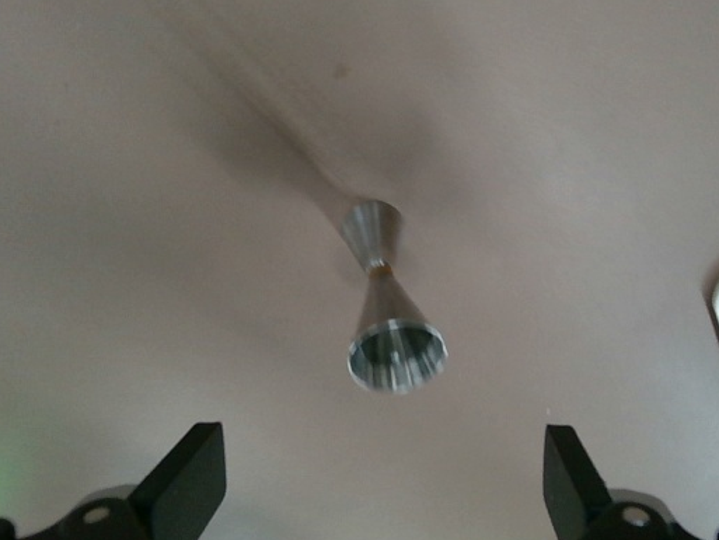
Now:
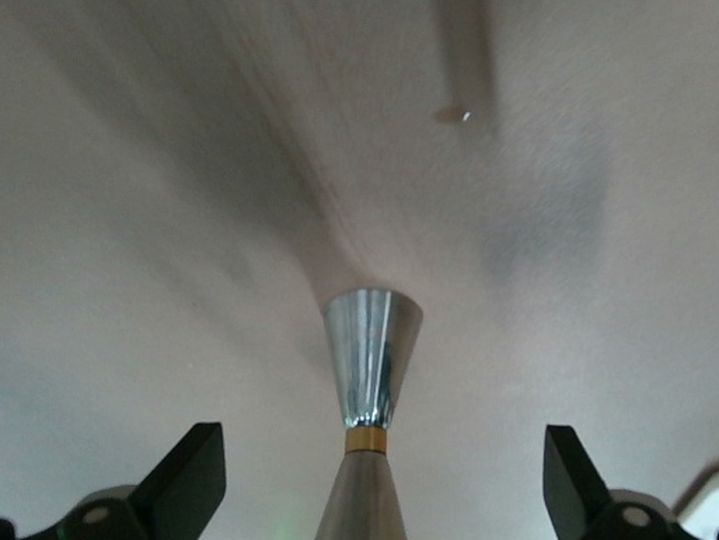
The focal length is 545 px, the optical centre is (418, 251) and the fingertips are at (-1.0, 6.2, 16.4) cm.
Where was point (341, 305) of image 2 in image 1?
[346, 220]
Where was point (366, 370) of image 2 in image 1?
[370, 241]
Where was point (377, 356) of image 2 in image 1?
[375, 233]
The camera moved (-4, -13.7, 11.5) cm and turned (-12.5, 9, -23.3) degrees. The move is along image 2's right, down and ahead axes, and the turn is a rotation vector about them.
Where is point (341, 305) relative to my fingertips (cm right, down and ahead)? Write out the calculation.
In image 1: (346, 220)
Lens distortion: small
Without the rotation = (346, 220) rotated by (12.5, -9, 23.3) degrees = (298, 51)
Shift in y = 51 - 305 = -254 px
Pixels from centre = 51 - 251 = -200 px
Depth = (focal length * move down - pixels from centre * move ahead) / shift = (545 * (-13.7) - (-200) * 11.5) / (-254) = (-7466.5 - (-2300)) / (-254) = -5166.5 / (-254) = 20.3 cm
Right of the camera = (x - centre x) * depth / focal length = (341 - 418) * 20.3 / 545 = -2.9 cm
Down from the camera = (y - centre y) * depth / focal length = (305 - 251) * 20.3 / 545 = 2.0 cm
Offset = (right, down, depth) - fingertips = (-2.9, 2.0, 20.3) - (-1.0, 6.2, 16.4) = (-1.9, -4.2, 3.9) cm
Between the fingers? no
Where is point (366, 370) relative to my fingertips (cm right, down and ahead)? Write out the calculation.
In image 1: (370, 241)
Lens distortion: small
Without the rotation = (370, 241) rotated by (12.5, -9, 23.3) degrees = (314, 83)
Shift in y = 83 - 370 = -287 px
Pixels from centre = 83 - 251 = -168 px
Depth = (focal length * move down - pixels from centre * move ahead) / shift = (545 * (-13.7) - (-168) * 11.5) / (-287) = (-7466.5 - (-1932)) / (-287) = -5534.5 / (-287) = 19.3 cm
Right of the camera = (x - centre x) * depth / focal length = (366 - 418) * 19.3 / 545 = -1.8 cm
Down from the camera = (y - centre y) * depth / focal length = (370 - 251) * 19.3 / 545 = 4.2 cm
Offset = (right, down, depth) - fingertips = (-1.8, 4.2, 19.3) - (-1.0, 6.2, 16.4) = (-0.8, -2.0, 2.9) cm
Between the fingers? no
